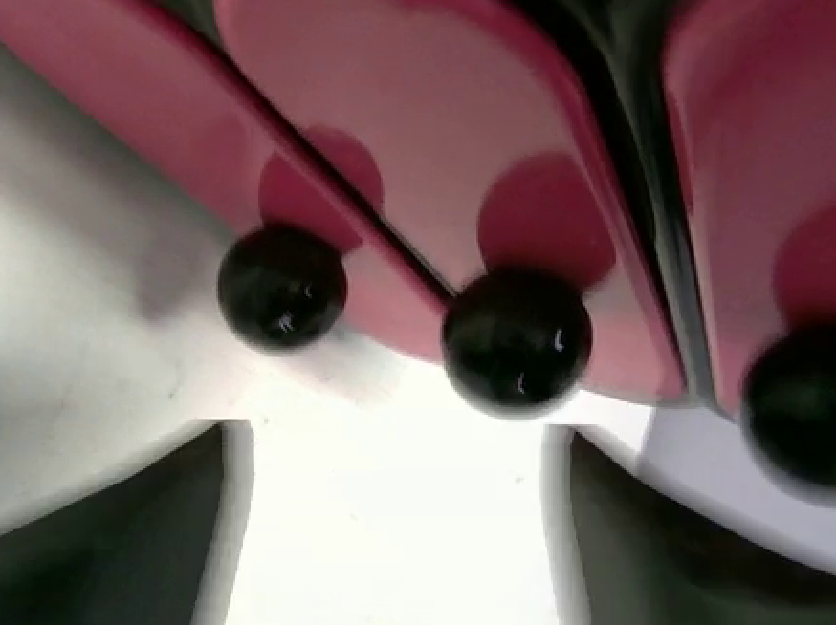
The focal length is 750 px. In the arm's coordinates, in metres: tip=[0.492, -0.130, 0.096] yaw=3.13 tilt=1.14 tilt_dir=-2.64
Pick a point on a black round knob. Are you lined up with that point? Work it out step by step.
Black round knob: at (284, 285)
Where the gripper would land if it went straight down: (111, 360)
Offset right in the image: about 0.014 m
Offset up in the image: about 0.022 m
Image right, in the arm's axes = (cos(yaw), sin(yaw)) = (cos(3.13), sin(3.13)) = (-1.000, 0.012)
Image up, in the arm's axes = (-sin(yaw), cos(yaw)) = (-0.012, -1.000)
Move = offset right * image right + offset up * image up = 0.014 * (-1.000, 0.012) + 0.022 * (-0.012, -1.000) = (-0.014, -0.022) m
New position = tip + move = (0.492, -0.130) + (-0.014, -0.022) = (0.478, -0.152) m
Length of the move = sqrt((-0.014)^2 + (-0.022)^2) = 0.026 m
Lined up (within 0.02 m)? 0.026 >= 0.02, so no
